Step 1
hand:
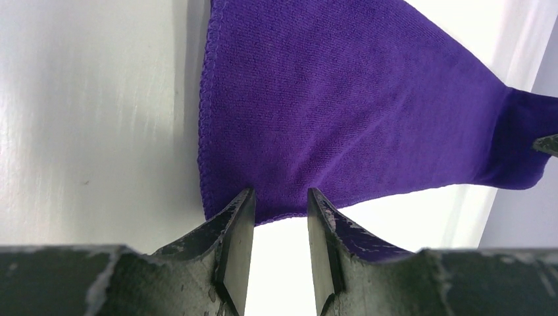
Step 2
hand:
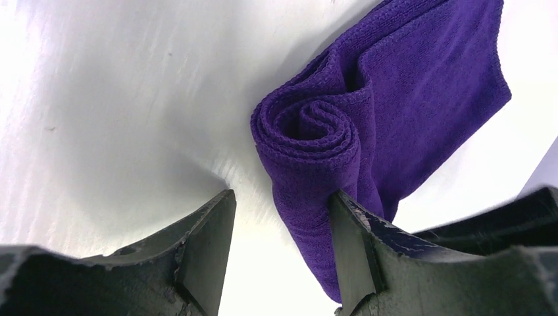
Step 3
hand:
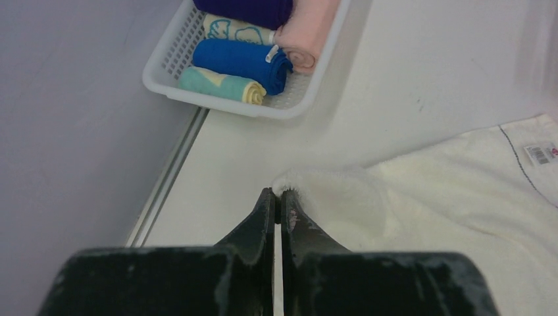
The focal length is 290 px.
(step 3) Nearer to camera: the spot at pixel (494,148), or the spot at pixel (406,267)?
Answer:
spot at pixel (406,267)
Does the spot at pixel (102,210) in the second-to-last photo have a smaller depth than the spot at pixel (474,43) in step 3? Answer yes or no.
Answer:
Yes.
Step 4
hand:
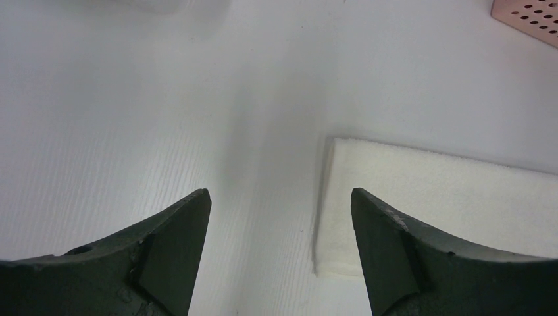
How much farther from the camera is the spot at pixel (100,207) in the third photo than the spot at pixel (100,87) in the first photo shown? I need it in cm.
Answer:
30.9
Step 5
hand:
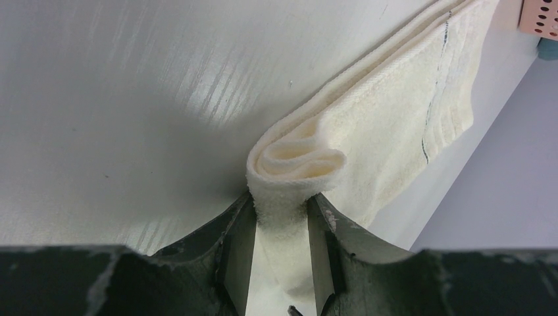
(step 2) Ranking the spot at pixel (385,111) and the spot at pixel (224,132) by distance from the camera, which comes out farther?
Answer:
spot at pixel (385,111)
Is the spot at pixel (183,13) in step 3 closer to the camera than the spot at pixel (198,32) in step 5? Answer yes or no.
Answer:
No.
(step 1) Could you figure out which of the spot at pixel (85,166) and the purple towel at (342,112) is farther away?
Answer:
purple towel at (342,112)
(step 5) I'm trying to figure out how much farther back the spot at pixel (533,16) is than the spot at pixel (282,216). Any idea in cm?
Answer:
18.4
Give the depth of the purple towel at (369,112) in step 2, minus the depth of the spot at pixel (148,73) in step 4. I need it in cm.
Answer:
-13.4
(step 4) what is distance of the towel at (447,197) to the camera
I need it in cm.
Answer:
34.3
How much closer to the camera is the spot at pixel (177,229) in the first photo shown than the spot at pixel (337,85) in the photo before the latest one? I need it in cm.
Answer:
19.2
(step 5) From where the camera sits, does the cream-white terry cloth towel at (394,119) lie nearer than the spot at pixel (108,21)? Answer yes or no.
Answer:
No.
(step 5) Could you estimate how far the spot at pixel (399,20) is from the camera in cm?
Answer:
16.6
